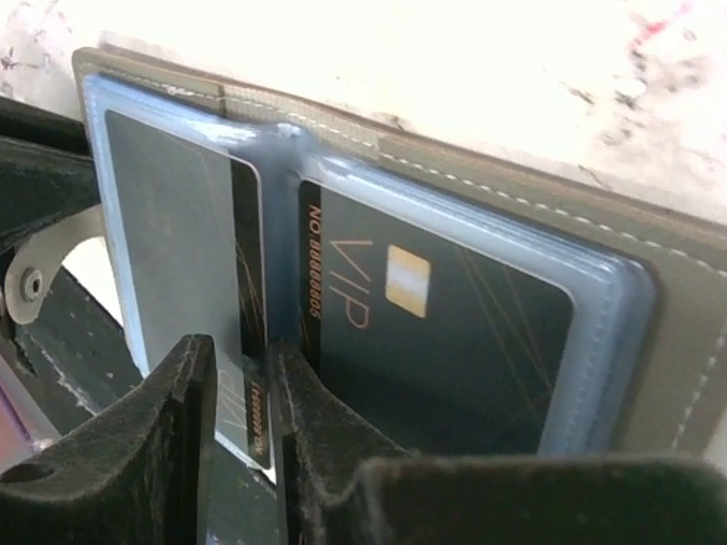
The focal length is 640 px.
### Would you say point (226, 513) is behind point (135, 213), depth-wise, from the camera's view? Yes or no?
yes

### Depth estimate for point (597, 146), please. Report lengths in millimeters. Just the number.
93

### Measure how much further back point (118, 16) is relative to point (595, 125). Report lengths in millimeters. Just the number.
63

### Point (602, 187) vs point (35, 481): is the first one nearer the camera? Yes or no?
no

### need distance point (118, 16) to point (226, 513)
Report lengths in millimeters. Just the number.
167

